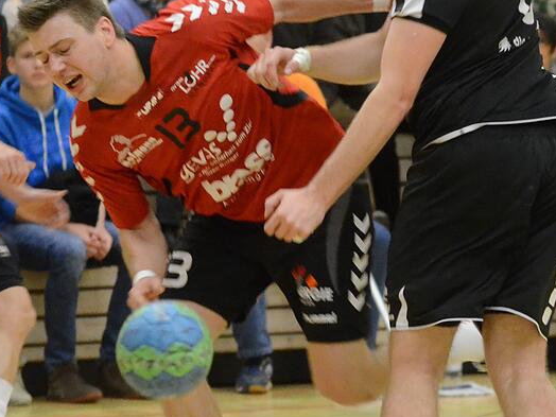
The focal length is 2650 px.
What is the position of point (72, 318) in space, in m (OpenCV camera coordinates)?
(-1.10, 0.59, 14.19)

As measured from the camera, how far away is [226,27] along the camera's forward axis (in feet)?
27.1

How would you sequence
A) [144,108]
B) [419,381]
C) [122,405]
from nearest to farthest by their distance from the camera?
[419,381] < [144,108] < [122,405]

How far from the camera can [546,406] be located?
6.77 metres

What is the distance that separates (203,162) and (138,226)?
21.3 inches

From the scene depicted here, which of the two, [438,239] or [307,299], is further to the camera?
[307,299]

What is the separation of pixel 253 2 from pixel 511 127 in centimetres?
173

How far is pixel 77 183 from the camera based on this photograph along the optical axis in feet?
47.0

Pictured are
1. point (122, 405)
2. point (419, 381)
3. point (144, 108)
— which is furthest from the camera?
point (122, 405)

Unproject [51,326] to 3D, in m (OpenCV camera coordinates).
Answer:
(-1.21, 0.63, 14.12)

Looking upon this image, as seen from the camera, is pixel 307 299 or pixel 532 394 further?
pixel 307 299

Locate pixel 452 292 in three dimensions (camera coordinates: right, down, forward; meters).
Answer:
(0.45, 0.21, 6.77)

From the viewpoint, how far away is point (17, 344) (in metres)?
10.7

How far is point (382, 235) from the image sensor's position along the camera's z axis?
589 inches

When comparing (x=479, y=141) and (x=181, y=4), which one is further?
(x=181, y=4)

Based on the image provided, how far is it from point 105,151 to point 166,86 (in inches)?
13.2

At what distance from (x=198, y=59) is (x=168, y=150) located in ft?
1.01

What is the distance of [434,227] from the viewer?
6.83m

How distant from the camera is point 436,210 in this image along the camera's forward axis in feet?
22.4

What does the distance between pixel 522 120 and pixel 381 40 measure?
4.49 ft

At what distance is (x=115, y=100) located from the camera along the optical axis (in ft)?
26.4

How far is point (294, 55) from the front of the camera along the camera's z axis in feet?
24.4

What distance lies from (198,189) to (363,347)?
835mm
